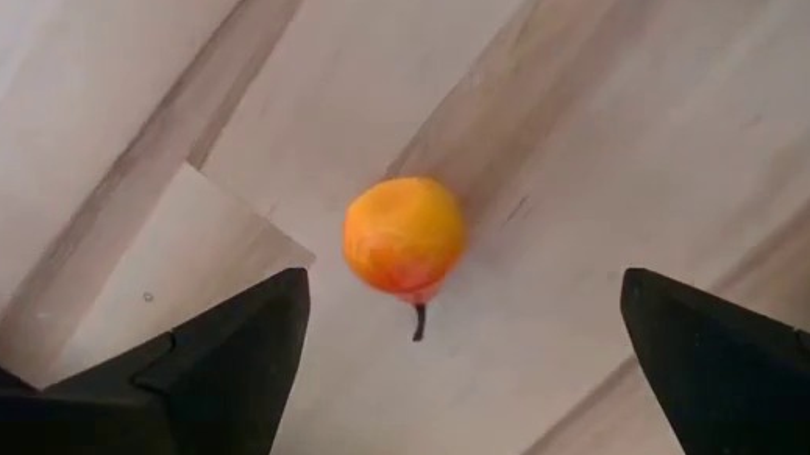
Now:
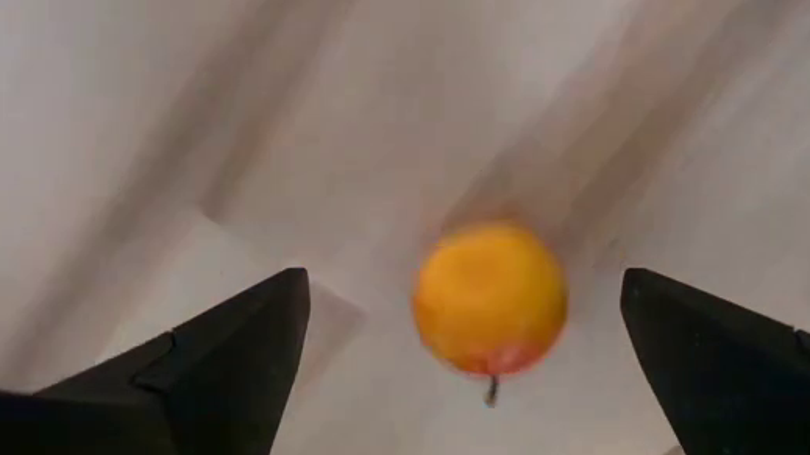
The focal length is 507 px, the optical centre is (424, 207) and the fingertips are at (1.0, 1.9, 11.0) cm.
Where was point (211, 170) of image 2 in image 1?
[200, 128]
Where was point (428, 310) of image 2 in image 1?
[352, 238]
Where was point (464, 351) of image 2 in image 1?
[382, 275]
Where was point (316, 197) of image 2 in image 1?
[280, 152]
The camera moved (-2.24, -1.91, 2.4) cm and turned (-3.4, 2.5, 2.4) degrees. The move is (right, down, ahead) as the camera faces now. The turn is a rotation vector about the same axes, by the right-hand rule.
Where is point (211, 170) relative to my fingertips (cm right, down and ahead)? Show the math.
Same point in image 1: (200, 128)
Lens distortion: small
Without the rotation = (200, 128) rotated by (3.4, -2.5, -2.4) degrees = (167, 105)
Disparity in y = 105 - 170 = -65 px
Pixels from centre = 105 - 207 = -102 px
Depth = (focal length * move down - pixels from centre * move ahead) / disparity = (507 * (-1.91) - (-102) * 2.4) / (-65) = (-968.37 - (-244.8)) / (-65) = -723.57 / (-65) = 11.1 cm
Right of the camera = (x - centre x) * depth / focal length = (211 - 424) * 11.1 / 507 = -4.7 cm
Down from the camera = (y - centre y) * depth / focal length = (170 - 207) * 11.1 / 507 = -0.8 cm
Offset = (right, down, depth) - fingertips = (-4.7, -0.8, 11.1) - (1.0, 1.9, 11.0) = (-5.7, -2.7, 0.1) cm
Between the fingers? no
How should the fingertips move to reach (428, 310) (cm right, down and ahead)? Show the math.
Same point in image 1: (352, 238)
Lens distortion: small
Without the rotation = (352, 238) rotated by (3.4, -2.5, -2.4) degrees = (330, 211)
Disparity in y = 211 - 310 = -99 px
Pixels from centre = 211 - 207 = 4 px
Depth = (focal length * move down - pixels from centre * move ahead) / disparity = (507 * (-1.91) - 4 * 2.4) / (-99) = (-968.37 - 9.6) / (-99) = -977.97 / (-99) = 9.9 cm
Right of the camera = (x - centre x) * depth / focal length = (428 - 424) * 9.9 / 507 = 0.1 cm
Down from the camera = (y - centre y) * depth / focal length = (310 - 207) * 9.9 / 507 = 2.0 cm
Offset = (right, down, depth) - fingertips = (0.1, 2.0, 9.9) - (1.0, 1.9, 11.0) = (-0.9, 0.1, -1.1) cm
Between the fingers? yes
